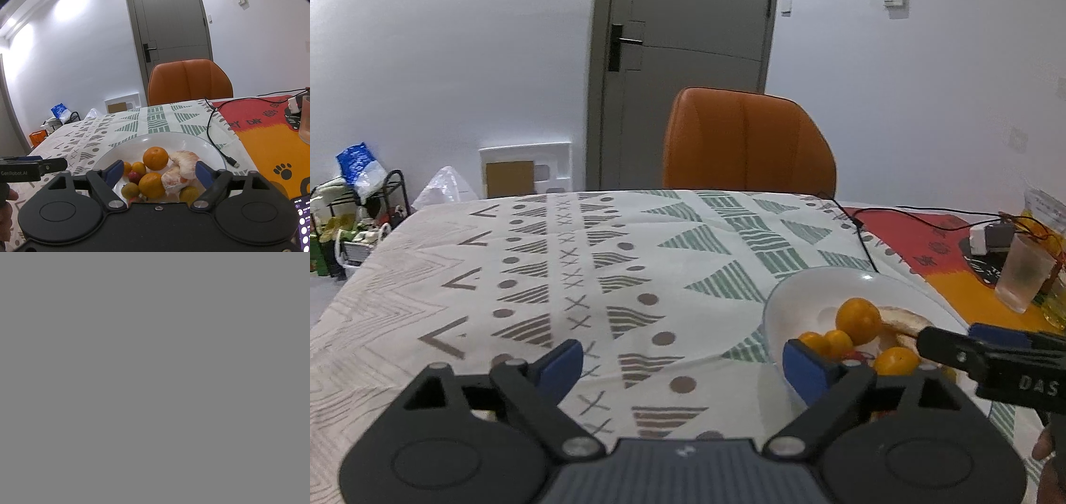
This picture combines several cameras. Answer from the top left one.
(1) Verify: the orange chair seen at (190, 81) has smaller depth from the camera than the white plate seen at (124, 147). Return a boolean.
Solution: false
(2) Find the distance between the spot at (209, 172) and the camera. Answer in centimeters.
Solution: approx. 10.2 cm
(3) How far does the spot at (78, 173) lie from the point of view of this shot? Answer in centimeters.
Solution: approx. 26.9 cm
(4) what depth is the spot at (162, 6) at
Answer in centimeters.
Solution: approx. 124.7 cm
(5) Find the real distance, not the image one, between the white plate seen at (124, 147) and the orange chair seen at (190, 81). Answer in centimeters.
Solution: approx. 64.0 cm
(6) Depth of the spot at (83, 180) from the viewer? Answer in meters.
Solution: approx. 0.079 m
